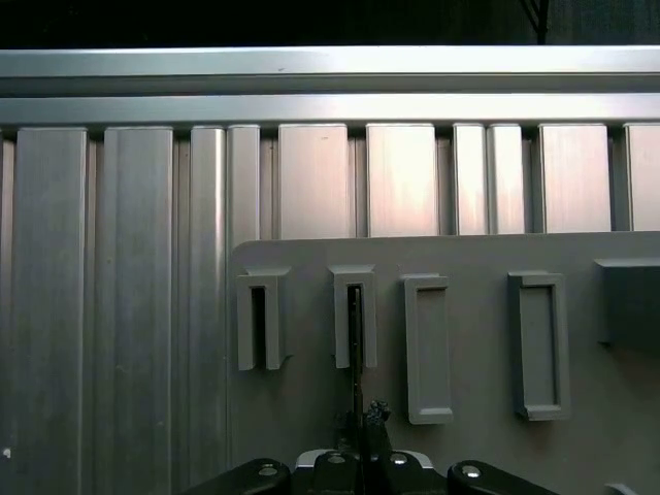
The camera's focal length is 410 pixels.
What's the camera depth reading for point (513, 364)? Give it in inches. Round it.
7
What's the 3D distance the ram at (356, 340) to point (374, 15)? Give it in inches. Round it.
43
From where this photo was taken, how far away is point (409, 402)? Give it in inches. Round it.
6
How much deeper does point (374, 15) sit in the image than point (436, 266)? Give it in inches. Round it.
34
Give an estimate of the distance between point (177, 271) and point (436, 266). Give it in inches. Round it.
4
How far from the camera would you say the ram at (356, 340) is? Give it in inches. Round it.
6
